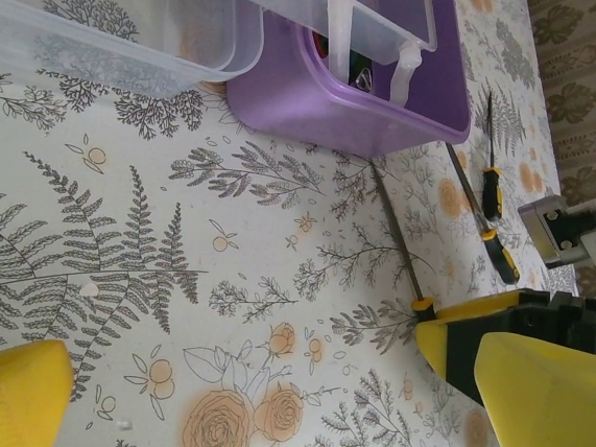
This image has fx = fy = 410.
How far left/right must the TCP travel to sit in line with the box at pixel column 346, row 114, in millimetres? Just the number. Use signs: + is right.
+38

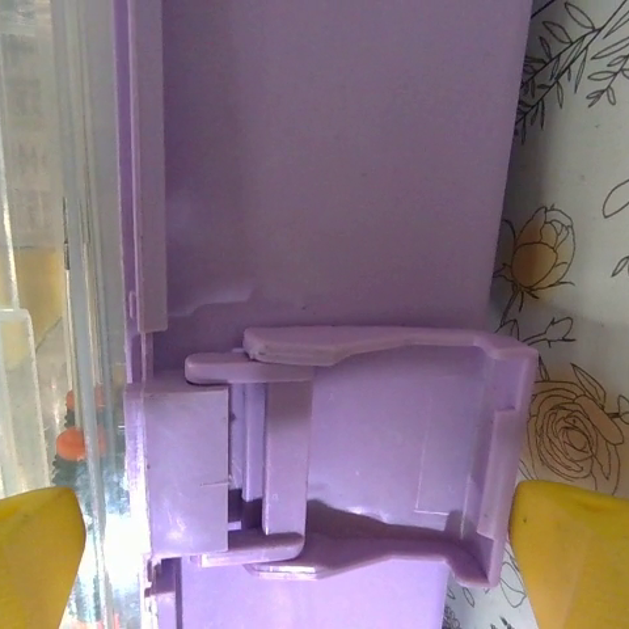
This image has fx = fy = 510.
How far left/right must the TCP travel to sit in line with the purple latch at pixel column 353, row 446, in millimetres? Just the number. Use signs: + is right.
+10

